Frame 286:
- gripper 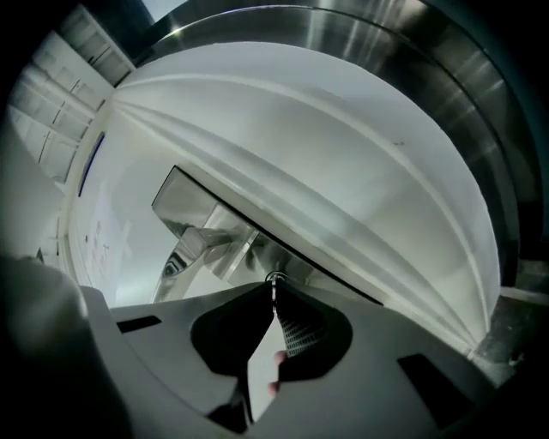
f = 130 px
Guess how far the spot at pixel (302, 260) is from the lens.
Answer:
~12.2 cm.
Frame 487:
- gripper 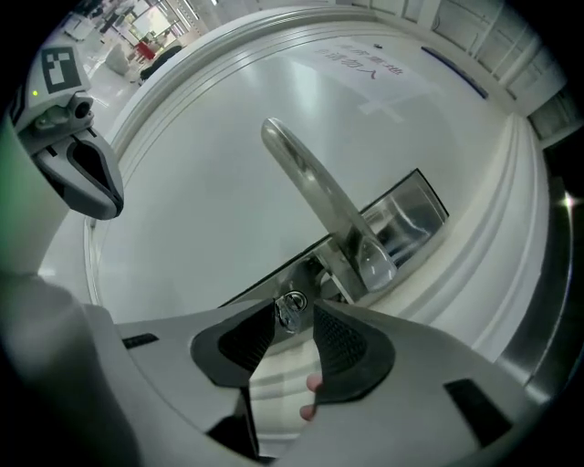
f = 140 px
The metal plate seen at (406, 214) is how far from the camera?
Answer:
~11.9 cm.
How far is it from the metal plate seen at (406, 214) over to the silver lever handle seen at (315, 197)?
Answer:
~11.3 cm.
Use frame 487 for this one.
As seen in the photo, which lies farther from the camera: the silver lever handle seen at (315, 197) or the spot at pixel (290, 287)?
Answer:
The spot at pixel (290, 287).
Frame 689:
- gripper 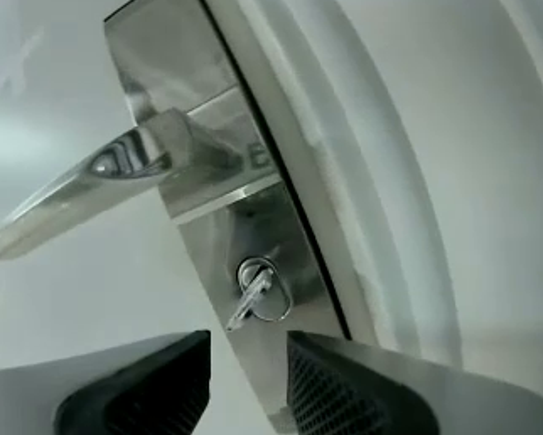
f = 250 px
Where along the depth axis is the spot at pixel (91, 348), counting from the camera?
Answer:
~17.1 cm.
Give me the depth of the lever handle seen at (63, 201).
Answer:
~7.9 cm.
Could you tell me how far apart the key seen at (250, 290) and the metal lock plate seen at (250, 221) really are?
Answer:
~4.0 cm.
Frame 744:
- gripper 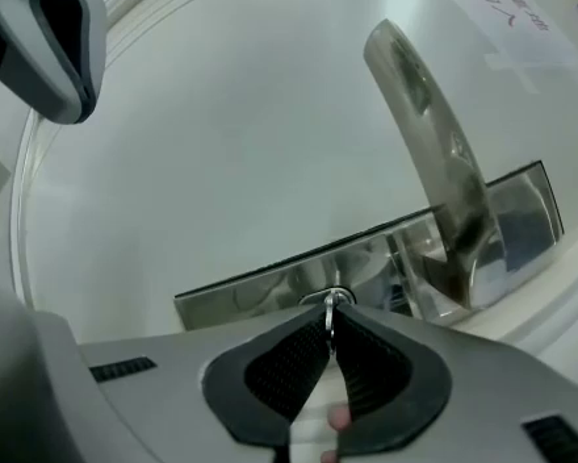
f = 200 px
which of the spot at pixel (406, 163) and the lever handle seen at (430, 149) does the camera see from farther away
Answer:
The spot at pixel (406, 163).
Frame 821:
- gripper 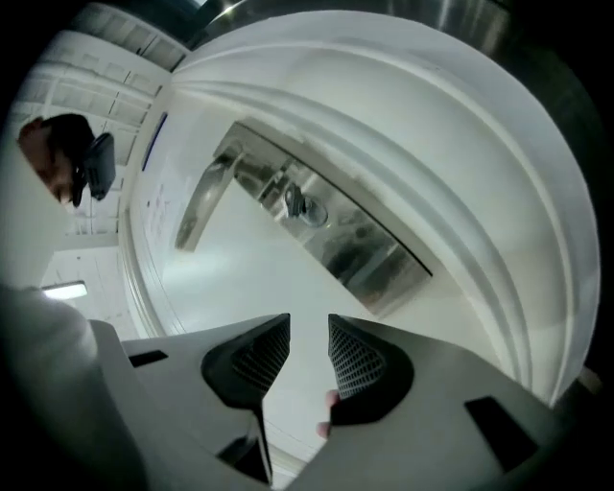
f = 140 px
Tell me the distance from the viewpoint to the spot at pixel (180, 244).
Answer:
~12.6 cm.
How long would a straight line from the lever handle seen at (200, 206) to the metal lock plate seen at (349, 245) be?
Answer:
~14.2 cm.
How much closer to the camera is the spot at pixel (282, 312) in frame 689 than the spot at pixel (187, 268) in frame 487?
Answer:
2.5 cm.
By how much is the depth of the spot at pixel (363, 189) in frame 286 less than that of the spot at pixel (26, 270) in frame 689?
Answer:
7.6 cm.
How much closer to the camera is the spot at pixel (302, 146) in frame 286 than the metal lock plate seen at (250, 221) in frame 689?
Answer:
3.3 cm.
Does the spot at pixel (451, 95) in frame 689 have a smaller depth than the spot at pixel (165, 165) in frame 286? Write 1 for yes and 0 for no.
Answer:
1
